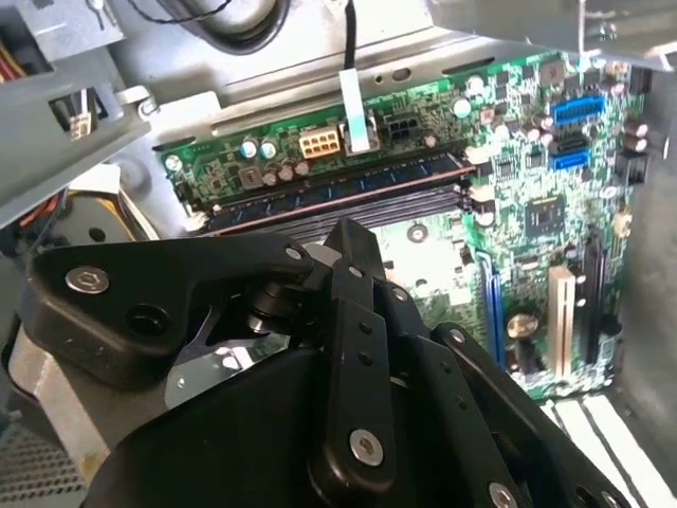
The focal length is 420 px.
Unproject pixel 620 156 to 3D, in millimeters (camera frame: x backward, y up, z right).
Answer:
(-211, 50, 144)

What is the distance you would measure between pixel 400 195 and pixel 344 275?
0.385 ft

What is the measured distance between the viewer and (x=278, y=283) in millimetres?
106

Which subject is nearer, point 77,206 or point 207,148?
point 207,148

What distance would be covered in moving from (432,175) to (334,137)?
5.1 cm

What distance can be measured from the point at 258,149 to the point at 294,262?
12.2 centimetres

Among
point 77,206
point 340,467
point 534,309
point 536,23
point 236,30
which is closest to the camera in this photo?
point 340,467

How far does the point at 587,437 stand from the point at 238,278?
0.295m

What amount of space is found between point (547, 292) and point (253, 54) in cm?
22.0

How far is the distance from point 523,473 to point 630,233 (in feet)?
0.673

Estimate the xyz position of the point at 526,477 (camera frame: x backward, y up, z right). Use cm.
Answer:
(-8.6, -4.7, 3.9)

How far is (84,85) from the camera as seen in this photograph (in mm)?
174

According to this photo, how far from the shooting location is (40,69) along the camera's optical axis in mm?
184

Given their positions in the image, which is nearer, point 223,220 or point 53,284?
point 53,284

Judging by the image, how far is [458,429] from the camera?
0.074 meters

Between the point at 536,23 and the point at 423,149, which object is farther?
the point at 423,149

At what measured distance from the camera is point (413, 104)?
20.3 centimetres

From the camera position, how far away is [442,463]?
2.75 inches

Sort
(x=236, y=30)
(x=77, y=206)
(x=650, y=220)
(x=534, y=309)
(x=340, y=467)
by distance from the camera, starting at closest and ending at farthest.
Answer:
(x=340, y=467) → (x=236, y=30) → (x=650, y=220) → (x=77, y=206) → (x=534, y=309)

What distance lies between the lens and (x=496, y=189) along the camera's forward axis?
0.742 ft

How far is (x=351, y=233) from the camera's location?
0.147m

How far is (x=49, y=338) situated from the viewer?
0.211ft

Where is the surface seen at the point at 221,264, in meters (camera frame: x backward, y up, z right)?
(-0.092, -0.002, -0.026)
